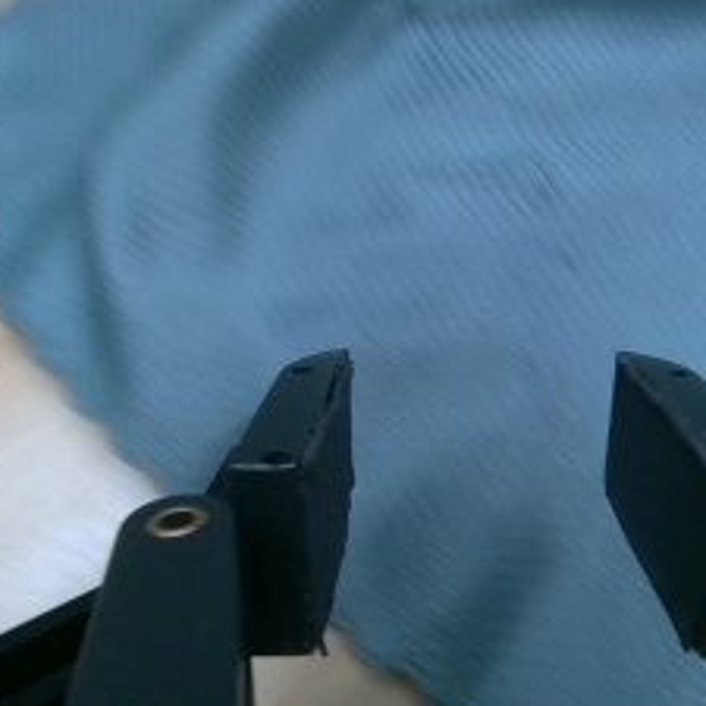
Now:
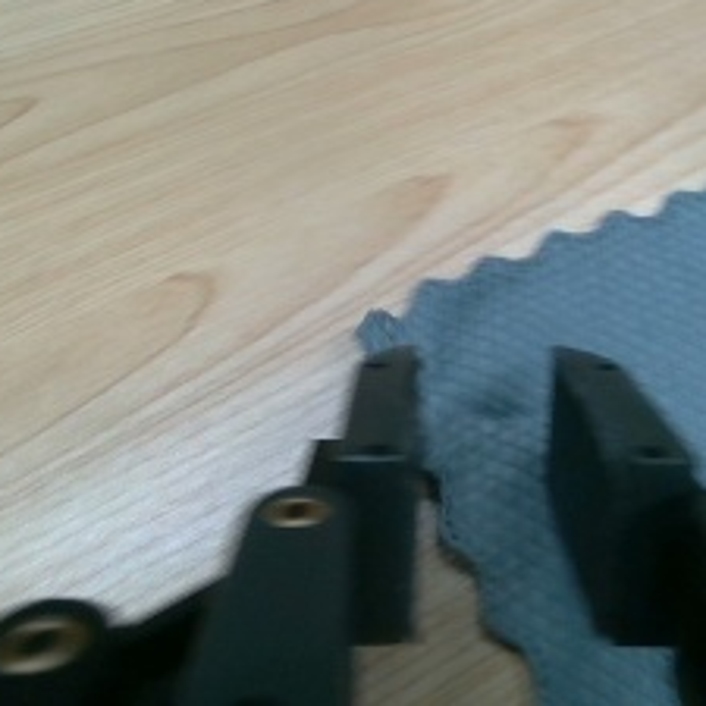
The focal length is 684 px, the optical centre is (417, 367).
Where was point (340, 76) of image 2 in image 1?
out of view
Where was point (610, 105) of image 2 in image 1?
out of view
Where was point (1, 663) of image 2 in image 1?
on the gripper
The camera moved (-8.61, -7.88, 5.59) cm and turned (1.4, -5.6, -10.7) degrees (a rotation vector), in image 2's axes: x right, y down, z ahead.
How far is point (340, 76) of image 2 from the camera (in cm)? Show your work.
In image 1: out of view, so can't triangulate
Estimated depth ~ 15.3 cm
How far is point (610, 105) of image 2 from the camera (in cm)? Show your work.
In image 1: out of view, so can't triangulate
Estimated depth ~ 15.0 cm
